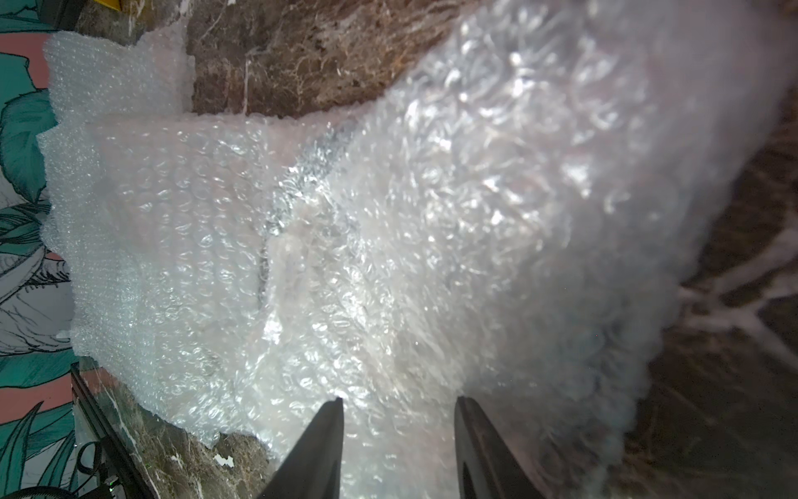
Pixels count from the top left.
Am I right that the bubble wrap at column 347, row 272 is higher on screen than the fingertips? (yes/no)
Yes.
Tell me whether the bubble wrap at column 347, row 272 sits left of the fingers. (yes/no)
Yes.
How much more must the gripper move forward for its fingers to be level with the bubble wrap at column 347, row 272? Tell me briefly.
Still 4.5 cm.
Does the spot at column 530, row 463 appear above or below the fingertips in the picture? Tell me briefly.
In the picture, the spot at column 530, row 463 is below the fingertips.
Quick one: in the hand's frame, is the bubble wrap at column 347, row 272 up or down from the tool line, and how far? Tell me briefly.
It's 2.6 cm up.
